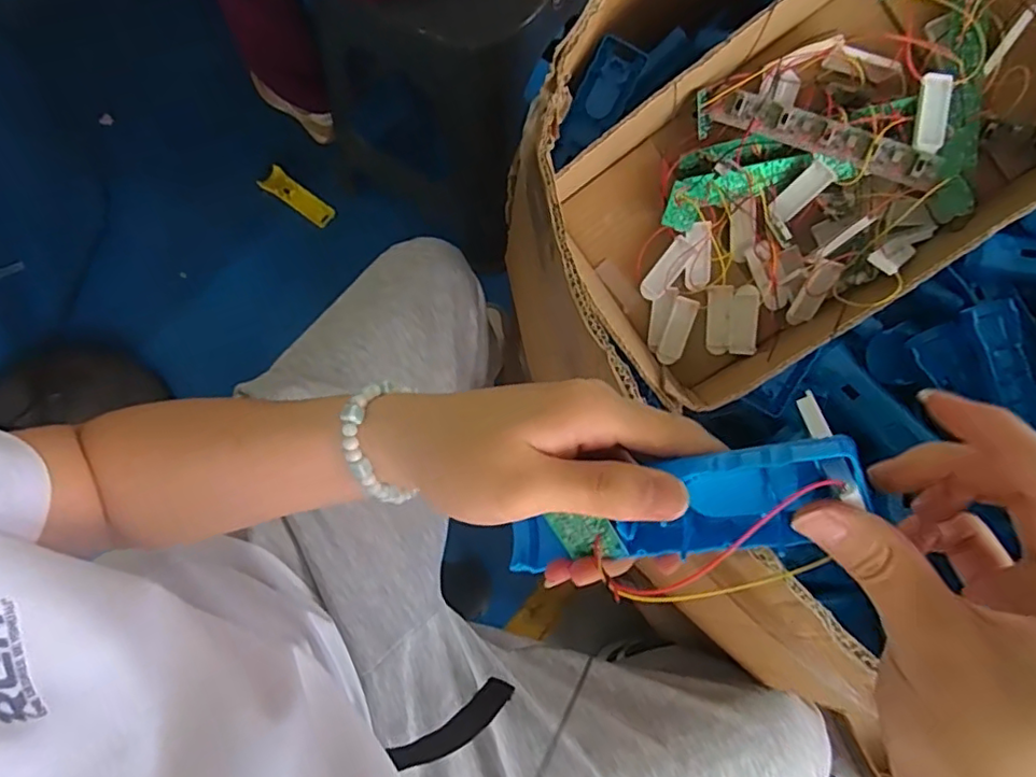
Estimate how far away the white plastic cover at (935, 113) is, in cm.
45.5
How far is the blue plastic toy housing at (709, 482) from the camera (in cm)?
25.1
